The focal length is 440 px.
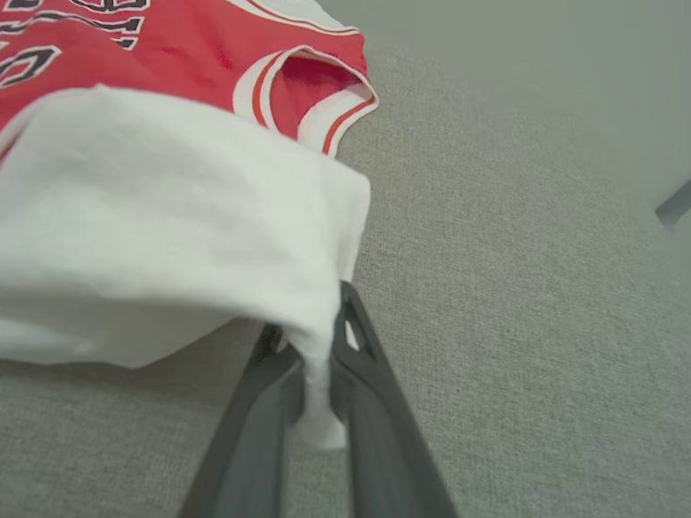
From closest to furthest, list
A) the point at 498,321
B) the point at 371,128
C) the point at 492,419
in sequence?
1. the point at 492,419
2. the point at 498,321
3. the point at 371,128

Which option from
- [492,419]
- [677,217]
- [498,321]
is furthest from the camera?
[677,217]

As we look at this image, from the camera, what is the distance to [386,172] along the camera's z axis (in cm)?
23.3

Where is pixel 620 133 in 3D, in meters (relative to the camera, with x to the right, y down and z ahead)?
(0.456, -0.209, 0.764)

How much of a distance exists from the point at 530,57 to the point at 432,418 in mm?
685

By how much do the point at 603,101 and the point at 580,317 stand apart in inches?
25.73

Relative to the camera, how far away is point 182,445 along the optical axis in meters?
0.125

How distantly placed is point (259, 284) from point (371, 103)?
0.707ft

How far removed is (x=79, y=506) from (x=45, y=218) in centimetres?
8.0

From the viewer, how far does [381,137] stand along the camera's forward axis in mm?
253

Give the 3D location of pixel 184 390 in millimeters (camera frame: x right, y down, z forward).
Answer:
(-51, 42, 133)

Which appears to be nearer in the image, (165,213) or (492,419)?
(165,213)

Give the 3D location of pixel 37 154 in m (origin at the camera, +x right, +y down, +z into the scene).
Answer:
(-0.065, -0.022, 0.086)

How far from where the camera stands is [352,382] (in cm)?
7.3

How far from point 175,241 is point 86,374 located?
7.5 cm

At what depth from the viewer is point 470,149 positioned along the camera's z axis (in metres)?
0.279

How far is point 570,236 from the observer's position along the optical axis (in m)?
0.255

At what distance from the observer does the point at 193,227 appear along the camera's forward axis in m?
0.083

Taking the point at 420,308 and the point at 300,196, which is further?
the point at 420,308

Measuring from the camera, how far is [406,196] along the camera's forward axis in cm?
22.6

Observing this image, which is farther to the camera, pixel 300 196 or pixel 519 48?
pixel 519 48

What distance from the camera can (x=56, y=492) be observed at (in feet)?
0.356

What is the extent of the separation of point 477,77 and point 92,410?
0.362m
